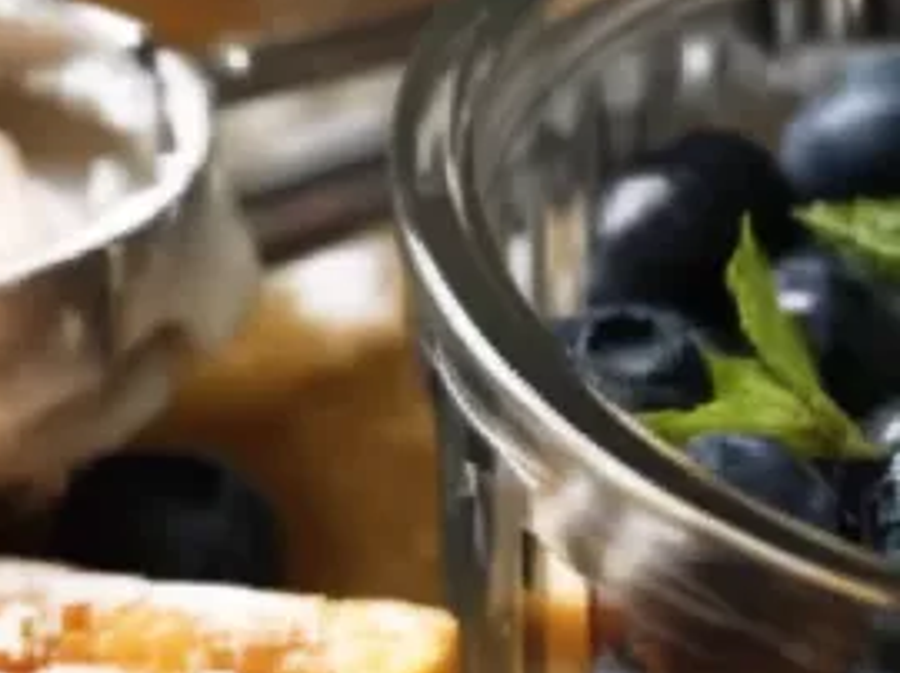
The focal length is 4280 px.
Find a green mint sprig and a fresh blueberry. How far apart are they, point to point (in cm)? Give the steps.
Green mint sprig: pixel (768, 374), depth ≈ 31.8 cm
Fresh blueberry: pixel (168, 521), depth ≈ 34.4 cm
Offset in the image plane ≈ 4.4 cm
Depth offset = 34.4 − 31.8 = 2.6 cm
Straight-line distance = √(offset in the image plane² + depth offset²) = √(4.4² + 2.6²) = 5.1 cm
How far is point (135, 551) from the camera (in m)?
0.343
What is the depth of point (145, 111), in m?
0.351
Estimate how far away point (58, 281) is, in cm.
33.0
